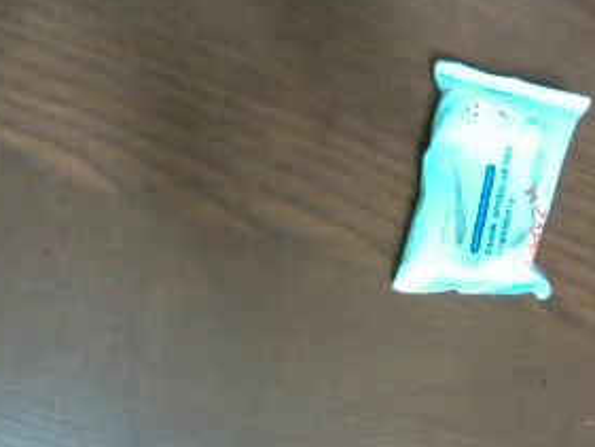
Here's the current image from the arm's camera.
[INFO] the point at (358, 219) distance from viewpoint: 38.1 cm.
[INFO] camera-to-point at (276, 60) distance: 38.2 cm.
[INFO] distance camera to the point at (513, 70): 41.8 cm.
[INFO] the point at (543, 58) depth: 42.5 cm.
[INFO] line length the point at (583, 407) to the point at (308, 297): 17.8 cm.
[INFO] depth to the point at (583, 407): 39.9 cm.
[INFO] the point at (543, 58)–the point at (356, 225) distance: 15.9 cm.
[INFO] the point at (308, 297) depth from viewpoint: 36.7 cm.
